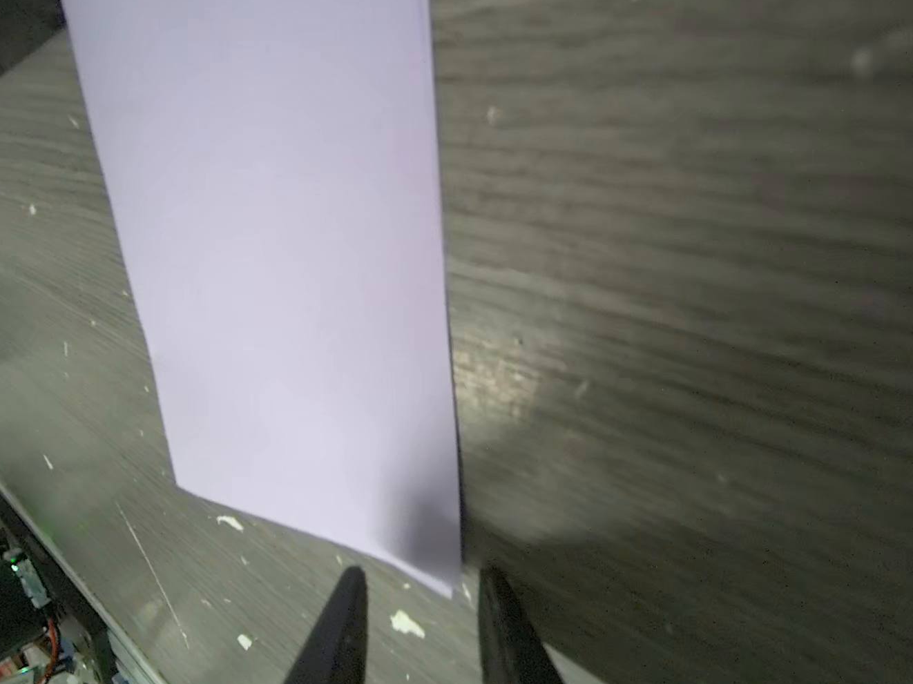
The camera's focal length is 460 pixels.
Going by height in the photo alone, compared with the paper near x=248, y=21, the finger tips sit lower.
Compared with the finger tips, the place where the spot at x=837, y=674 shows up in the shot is lower.
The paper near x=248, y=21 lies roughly 4 inches from the fingertips.
